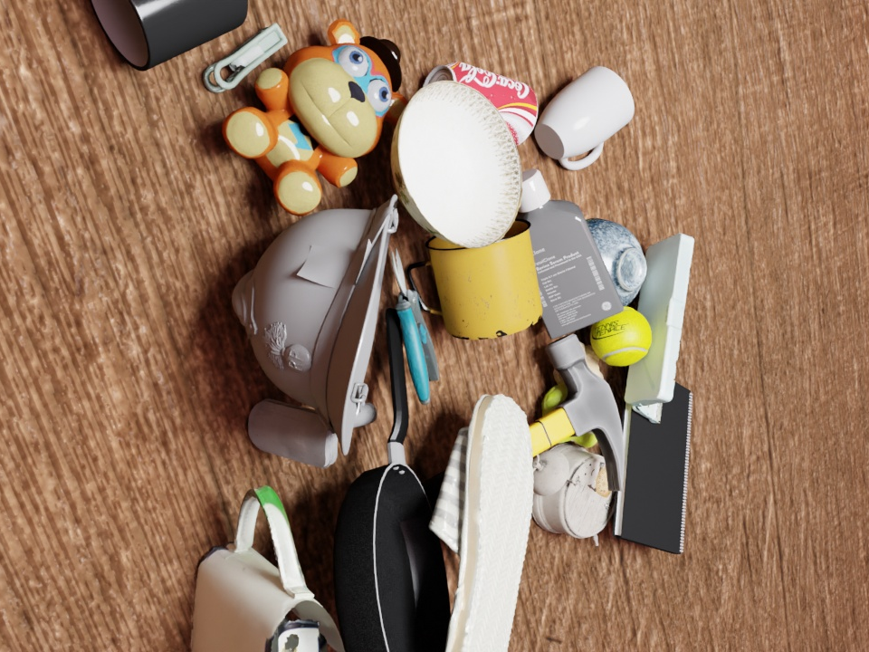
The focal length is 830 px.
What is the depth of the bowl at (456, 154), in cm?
73.8
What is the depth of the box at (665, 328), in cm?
96.0
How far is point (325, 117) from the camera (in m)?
0.643
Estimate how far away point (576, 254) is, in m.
0.838
